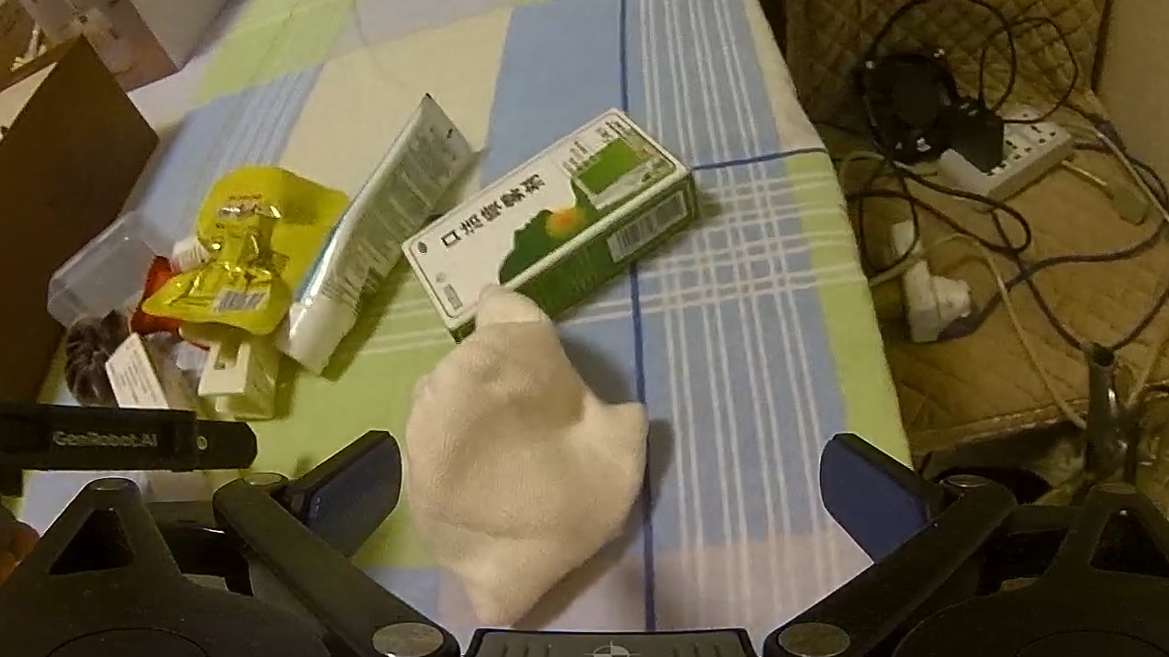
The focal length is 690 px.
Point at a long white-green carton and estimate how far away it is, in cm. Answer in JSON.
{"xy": [598, 199], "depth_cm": 27.5}
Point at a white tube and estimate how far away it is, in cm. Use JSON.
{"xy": [428, 153], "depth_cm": 32.4}
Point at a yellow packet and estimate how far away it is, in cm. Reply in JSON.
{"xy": [264, 224], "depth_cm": 30.7}
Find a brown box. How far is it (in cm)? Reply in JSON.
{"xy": [37, 166], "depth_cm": 34.0}
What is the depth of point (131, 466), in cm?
18.3
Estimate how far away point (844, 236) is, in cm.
27.6
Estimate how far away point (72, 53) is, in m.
0.364
